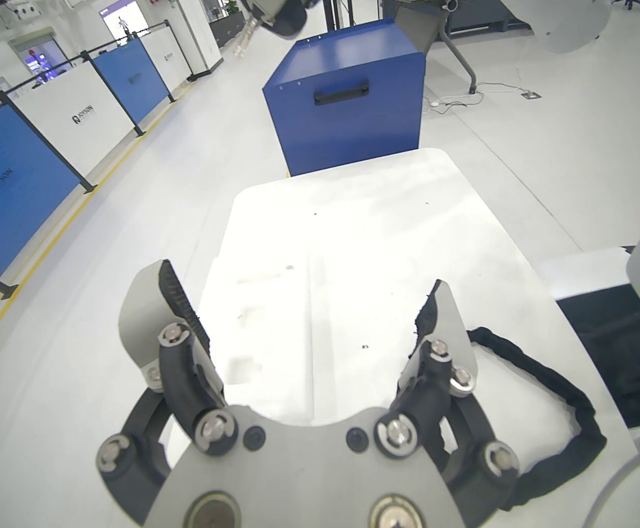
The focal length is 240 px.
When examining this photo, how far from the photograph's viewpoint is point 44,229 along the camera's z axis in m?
2.157

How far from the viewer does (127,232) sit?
1843 millimetres

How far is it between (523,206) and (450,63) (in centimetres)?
233.5

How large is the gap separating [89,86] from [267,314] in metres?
4.248

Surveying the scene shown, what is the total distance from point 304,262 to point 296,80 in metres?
0.491

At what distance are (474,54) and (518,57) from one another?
1.484ft

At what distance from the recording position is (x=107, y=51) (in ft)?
9.690

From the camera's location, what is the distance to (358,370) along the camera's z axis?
35.2 centimetres

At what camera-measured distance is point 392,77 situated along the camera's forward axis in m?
0.587

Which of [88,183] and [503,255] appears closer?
[503,255]

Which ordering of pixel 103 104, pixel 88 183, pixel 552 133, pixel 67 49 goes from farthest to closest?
1. pixel 67 49
2. pixel 103 104
3. pixel 88 183
4. pixel 552 133

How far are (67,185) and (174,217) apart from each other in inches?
69.83

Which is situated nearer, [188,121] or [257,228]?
[257,228]

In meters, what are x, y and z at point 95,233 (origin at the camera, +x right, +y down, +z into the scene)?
(-1.973, -0.269, 1.956)

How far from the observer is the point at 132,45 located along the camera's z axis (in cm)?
330.7

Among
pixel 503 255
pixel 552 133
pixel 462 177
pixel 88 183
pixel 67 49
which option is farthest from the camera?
pixel 67 49

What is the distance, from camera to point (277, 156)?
2.077m

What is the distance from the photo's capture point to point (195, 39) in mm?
4320

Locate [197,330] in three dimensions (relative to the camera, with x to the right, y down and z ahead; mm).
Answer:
(-51, 28, 96)

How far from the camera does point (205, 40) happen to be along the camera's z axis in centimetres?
458.7

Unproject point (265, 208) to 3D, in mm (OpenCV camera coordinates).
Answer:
(-149, -151, 656)

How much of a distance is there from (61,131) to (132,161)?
2.410 feet
